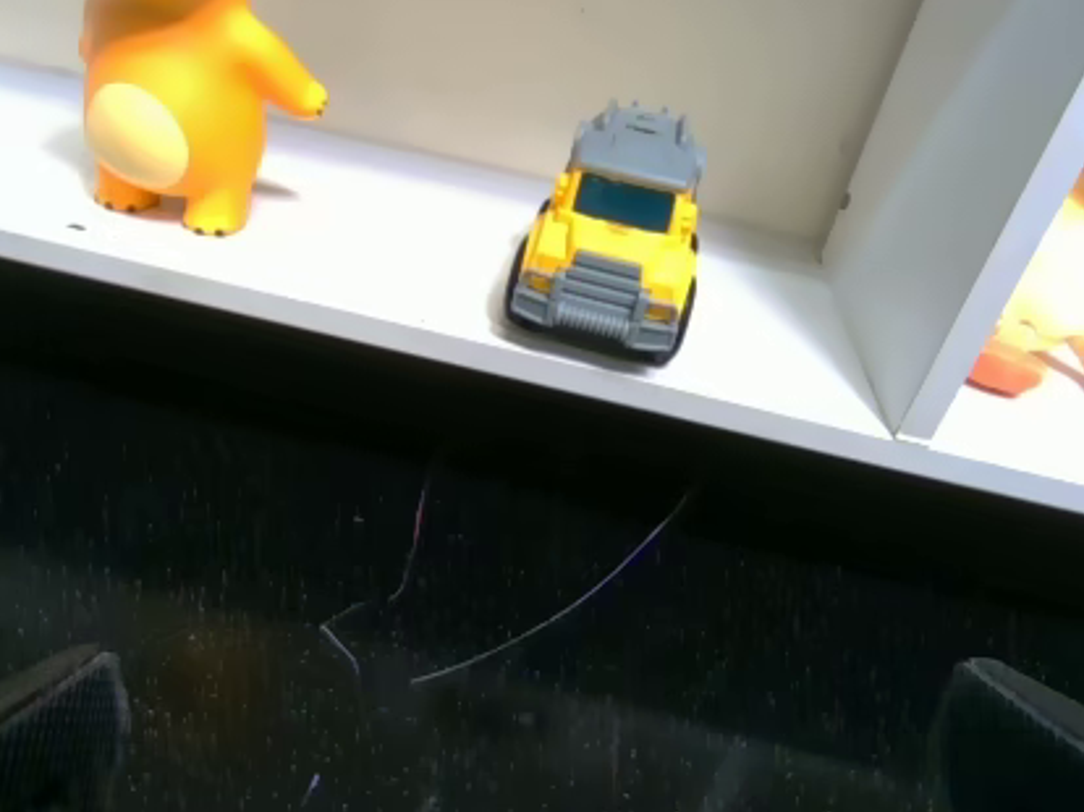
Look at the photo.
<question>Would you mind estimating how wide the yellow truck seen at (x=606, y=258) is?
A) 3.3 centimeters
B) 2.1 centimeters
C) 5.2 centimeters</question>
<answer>C</answer>
